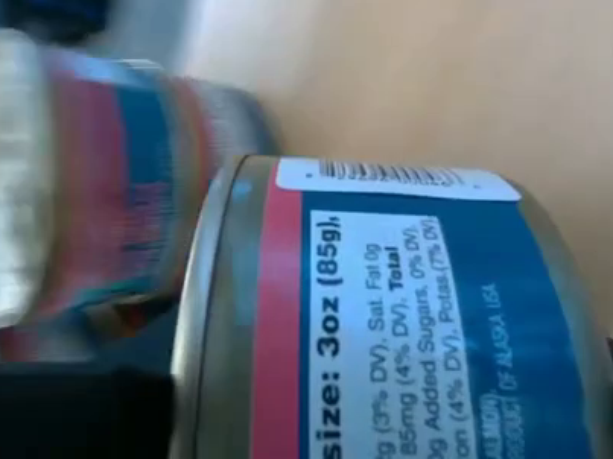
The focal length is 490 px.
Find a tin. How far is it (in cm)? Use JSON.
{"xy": [90, 148], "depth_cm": 12.5}
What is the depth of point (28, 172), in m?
0.134
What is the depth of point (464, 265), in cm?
6.3
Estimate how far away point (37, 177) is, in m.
0.120
